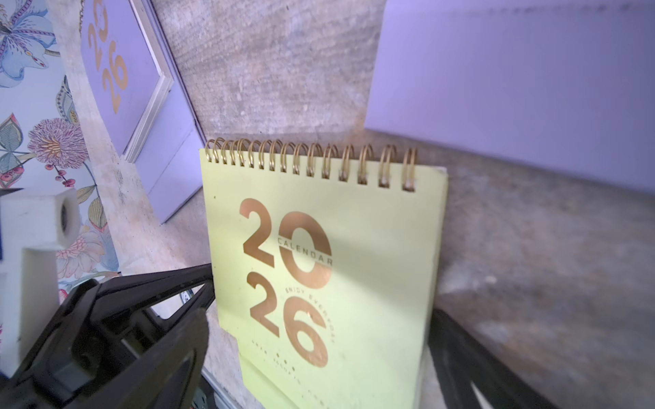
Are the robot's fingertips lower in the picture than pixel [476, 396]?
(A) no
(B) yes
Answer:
(A) no
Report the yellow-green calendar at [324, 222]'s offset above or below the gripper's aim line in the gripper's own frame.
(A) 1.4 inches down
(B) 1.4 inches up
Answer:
(B) 1.4 inches up
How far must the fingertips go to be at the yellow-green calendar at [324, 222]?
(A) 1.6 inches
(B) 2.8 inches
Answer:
(A) 1.6 inches
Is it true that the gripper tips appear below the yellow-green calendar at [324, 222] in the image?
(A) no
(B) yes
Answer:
(B) yes
